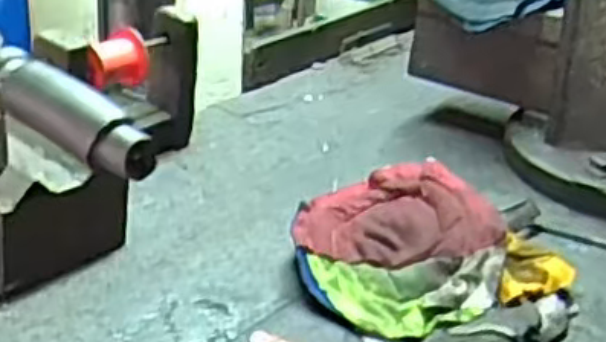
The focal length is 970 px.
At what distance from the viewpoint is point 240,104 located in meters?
1.083

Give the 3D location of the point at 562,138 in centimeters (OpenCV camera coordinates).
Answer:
(24.7, -3.2, 94.7)

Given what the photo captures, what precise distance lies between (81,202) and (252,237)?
0.151m

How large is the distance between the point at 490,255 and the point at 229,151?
322 millimetres

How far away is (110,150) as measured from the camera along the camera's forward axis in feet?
1.350

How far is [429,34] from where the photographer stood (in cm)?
101.7

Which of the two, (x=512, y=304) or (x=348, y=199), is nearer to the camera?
(x=512, y=304)

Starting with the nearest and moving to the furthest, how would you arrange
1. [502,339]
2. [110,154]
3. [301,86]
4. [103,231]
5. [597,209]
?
[110,154]
[502,339]
[103,231]
[597,209]
[301,86]

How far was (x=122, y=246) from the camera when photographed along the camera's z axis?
79.3 cm

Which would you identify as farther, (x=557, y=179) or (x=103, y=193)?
(x=557, y=179)

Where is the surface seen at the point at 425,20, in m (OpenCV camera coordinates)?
(0.127, -0.157, 1.012)

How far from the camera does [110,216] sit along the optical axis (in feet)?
2.541

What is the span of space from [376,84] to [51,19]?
50.7cm

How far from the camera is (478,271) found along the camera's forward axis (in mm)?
734

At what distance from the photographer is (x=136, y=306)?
71.2 cm

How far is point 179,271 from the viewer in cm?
76.5

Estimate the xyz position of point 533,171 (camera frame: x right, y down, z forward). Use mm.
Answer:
(218, 0, 940)

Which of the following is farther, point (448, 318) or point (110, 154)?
point (448, 318)

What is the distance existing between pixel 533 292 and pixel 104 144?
1.391ft

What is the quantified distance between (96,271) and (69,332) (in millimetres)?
87

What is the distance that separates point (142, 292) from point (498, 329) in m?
0.260

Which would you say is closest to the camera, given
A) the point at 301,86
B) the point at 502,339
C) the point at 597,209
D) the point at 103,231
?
the point at 502,339

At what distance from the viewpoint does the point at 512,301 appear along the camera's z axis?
723 mm
